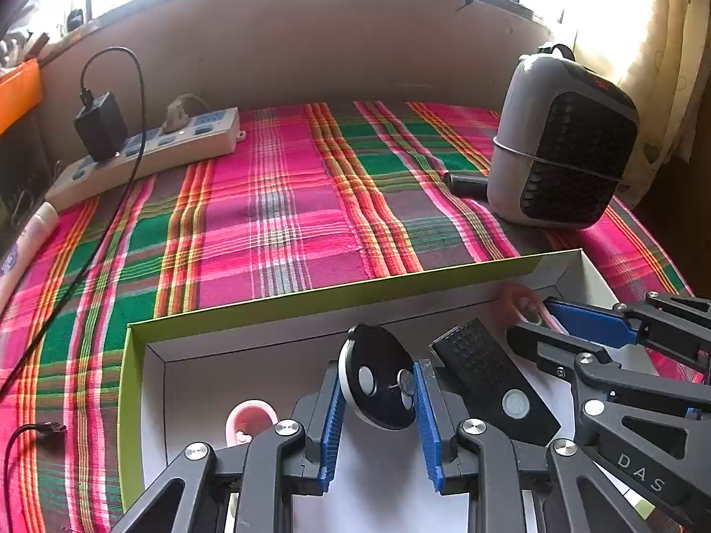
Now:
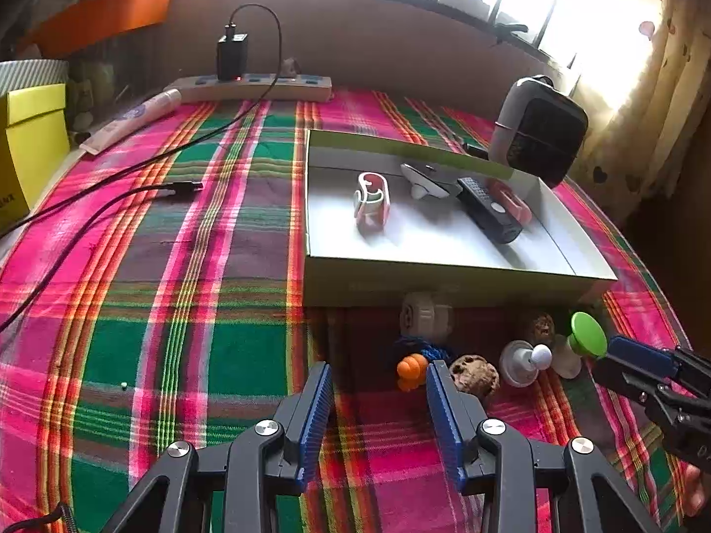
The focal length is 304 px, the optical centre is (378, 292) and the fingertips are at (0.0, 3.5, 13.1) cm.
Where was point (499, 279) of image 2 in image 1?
out of view
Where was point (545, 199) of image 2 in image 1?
[589, 283]
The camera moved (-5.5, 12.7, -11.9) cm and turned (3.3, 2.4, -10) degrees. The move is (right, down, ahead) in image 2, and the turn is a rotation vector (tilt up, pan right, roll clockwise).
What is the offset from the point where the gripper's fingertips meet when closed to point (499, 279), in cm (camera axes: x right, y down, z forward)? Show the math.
Match in image 1: out of view, so can't triangulate
Depth ~ 16.3 cm
Right of the camera ~ 6.8 cm
Down from the camera ~ -0.7 cm
Offset = (right, down, depth) - fingertips = (6.8, -0.7, 16.3) - (0.0, 3.5, 13.1) = (6.8, -4.2, 3.2) cm
Between the fingers? no
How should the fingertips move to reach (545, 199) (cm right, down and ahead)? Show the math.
Match in image 1: (589, 283)
Lens distortion: too large to triangulate
Depth ~ 27.4 cm
Right of the camera ~ 17.5 cm
Down from the camera ~ -9.7 cm
Offset = (right, down, depth) - fingertips = (17.5, -9.7, 27.4) - (0.0, 3.5, 13.1) = (17.5, -13.2, 14.3) cm
Between the fingers? no
